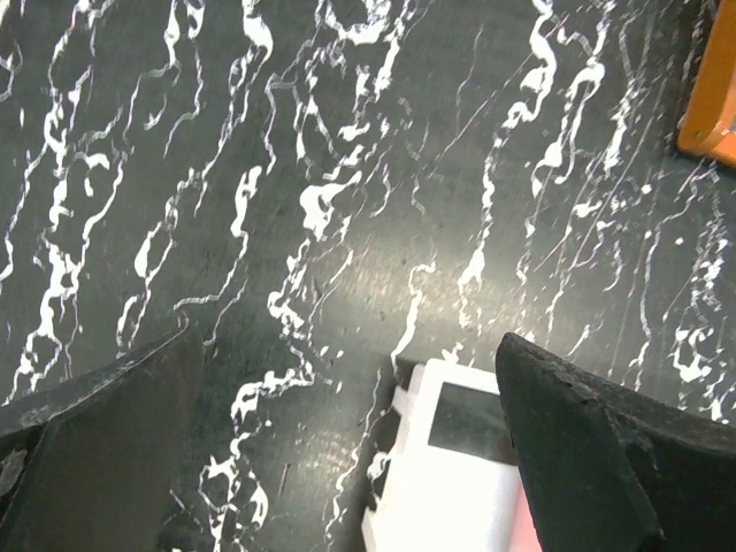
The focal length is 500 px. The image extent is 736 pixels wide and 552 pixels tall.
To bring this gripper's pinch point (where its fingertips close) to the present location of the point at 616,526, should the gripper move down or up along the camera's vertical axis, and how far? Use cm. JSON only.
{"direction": "down", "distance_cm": 2.2}

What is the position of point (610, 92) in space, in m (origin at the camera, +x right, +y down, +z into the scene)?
(0.192, -0.146, 0.399)

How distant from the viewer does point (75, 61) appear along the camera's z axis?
35.6 cm

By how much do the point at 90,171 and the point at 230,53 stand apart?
0.442ft

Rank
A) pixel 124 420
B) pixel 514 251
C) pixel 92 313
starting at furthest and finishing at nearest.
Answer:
pixel 514 251 > pixel 92 313 > pixel 124 420

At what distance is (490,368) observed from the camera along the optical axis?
1.222ft

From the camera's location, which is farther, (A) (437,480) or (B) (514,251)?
(B) (514,251)

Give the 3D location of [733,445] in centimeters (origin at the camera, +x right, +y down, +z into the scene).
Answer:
(5.1, 2.4, 6.9)

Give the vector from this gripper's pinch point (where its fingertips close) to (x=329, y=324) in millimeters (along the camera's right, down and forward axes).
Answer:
(-21, 16, 213)

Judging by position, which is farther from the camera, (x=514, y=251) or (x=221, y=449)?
(x=514, y=251)

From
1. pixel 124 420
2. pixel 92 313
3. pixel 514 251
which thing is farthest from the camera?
pixel 514 251

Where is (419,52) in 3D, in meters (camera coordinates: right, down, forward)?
(0.039, -0.172, 0.384)

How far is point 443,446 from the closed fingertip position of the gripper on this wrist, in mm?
234

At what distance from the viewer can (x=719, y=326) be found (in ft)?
1.299

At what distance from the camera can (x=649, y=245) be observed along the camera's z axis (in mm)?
394

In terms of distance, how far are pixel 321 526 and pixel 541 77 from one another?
37.8cm

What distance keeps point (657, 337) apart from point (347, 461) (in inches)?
10.09

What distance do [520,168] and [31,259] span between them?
0.365 meters

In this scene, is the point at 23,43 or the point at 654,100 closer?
the point at 23,43

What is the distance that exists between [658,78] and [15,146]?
49.4 centimetres

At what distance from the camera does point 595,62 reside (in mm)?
399

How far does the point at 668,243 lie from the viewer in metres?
0.396

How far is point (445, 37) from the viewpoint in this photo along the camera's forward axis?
0.387 meters

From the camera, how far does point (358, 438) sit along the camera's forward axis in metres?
0.359

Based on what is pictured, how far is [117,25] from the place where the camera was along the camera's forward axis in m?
0.362

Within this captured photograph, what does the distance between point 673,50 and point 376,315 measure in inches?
12.75

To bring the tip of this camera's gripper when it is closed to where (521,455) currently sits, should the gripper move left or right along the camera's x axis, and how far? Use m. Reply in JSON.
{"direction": "right", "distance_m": 0.046}
